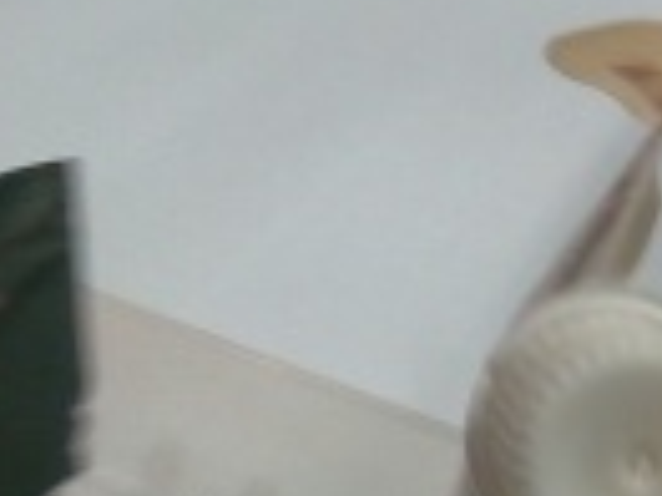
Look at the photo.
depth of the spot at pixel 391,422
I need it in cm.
29.7
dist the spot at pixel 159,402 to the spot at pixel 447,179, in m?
0.169
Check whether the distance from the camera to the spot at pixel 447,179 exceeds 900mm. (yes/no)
no
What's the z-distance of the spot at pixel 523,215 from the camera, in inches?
14.8
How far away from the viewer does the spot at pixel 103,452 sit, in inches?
10.7
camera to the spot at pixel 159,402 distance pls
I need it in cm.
25.4
